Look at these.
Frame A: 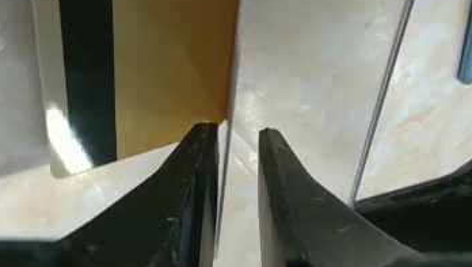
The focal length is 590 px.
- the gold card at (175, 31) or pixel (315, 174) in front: The gold card at (175, 31).
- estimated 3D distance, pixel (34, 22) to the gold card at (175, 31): 3.8 cm.
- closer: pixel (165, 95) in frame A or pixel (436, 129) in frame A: Pixel (165, 95) in frame A.
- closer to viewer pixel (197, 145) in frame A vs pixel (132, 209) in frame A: Pixel (132, 209) in frame A.
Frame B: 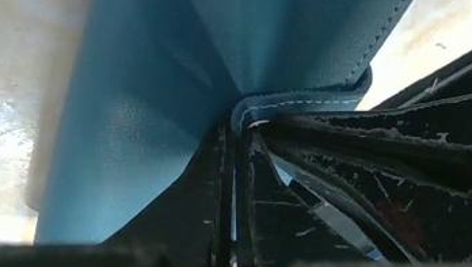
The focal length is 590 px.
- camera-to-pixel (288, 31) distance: 13.1 cm.
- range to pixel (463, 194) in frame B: 9.8 cm.
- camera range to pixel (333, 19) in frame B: 13.3 cm.
